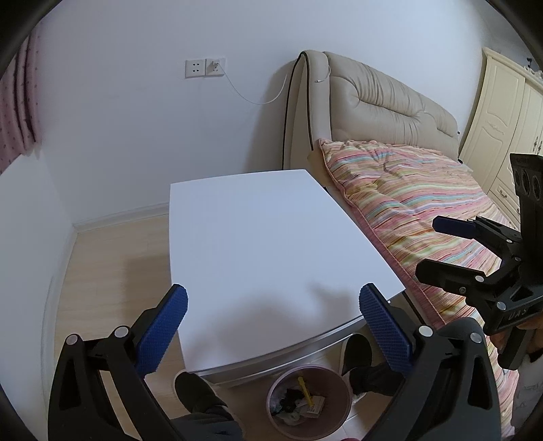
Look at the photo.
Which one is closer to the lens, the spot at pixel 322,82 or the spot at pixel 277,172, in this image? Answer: Between the spot at pixel 322,82 and the spot at pixel 277,172, the lens is nearest to the spot at pixel 277,172.
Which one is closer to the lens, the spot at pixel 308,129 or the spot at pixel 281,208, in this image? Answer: Between the spot at pixel 308,129 and the spot at pixel 281,208, the lens is nearest to the spot at pixel 281,208.
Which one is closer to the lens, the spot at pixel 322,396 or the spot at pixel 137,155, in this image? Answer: Between the spot at pixel 322,396 and the spot at pixel 137,155, the lens is nearest to the spot at pixel 322,396.
